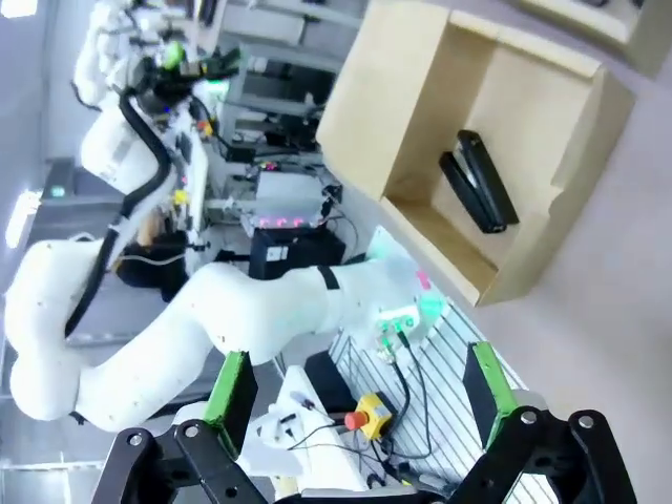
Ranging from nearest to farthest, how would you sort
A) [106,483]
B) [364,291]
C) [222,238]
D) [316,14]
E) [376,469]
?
[106,483] < [364,291] < [376,469] < [316,14] < [222,238]

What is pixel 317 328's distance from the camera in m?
0.63

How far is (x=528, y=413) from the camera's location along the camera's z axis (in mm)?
94

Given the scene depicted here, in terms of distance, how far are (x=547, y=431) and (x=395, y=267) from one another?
24.92 inches

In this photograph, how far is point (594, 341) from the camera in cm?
30.7

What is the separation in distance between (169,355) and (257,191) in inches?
71.10

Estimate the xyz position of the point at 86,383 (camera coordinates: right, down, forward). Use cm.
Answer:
(-37.7, 18.8, 47.2)

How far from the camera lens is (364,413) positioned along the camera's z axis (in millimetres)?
783

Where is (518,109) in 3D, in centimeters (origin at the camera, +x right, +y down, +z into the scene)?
(19.8, -16.3, 36.4)

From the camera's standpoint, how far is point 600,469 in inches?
2.67

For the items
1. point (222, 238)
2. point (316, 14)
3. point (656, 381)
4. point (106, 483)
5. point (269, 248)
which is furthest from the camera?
point (222, 238)

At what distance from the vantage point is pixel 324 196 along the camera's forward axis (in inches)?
91.14

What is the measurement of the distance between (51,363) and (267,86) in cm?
214.3

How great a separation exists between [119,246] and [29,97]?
14.613ft

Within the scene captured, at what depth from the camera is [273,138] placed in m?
2.26

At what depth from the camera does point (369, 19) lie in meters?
0.46

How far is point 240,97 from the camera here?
1.85 m

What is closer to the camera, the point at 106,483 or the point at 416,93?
the point at 106,483

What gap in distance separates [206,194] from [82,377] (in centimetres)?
179.0

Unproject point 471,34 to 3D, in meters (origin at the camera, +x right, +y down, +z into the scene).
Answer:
(0.147, -0.244, 0.348)

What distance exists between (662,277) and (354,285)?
478 mm

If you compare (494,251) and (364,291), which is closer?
(494,251)

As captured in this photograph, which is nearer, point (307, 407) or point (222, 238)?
point (307, 407)
